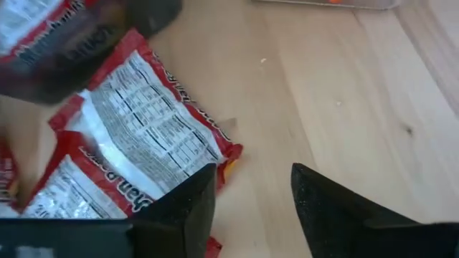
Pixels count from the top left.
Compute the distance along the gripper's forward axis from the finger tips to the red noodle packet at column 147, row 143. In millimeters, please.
Around 46 millimeters.

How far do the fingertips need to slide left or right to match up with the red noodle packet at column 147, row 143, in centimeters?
6.7 centimeters left.

